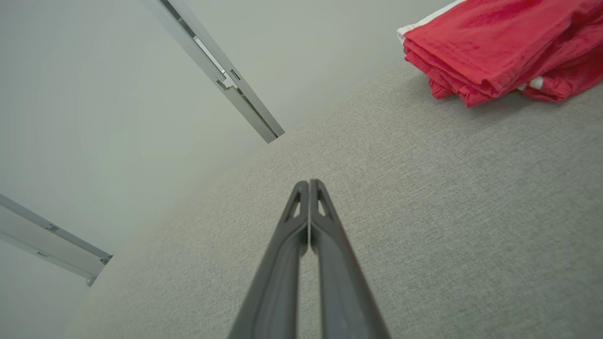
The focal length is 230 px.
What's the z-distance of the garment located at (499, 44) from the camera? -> Approximately 19.6 centimeters
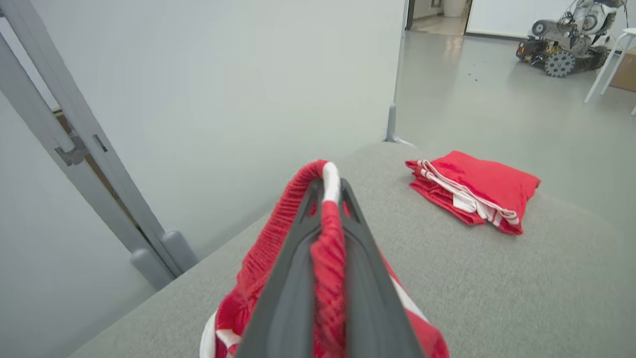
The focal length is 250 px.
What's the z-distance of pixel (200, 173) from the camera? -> Approximately 57.7 centimeters
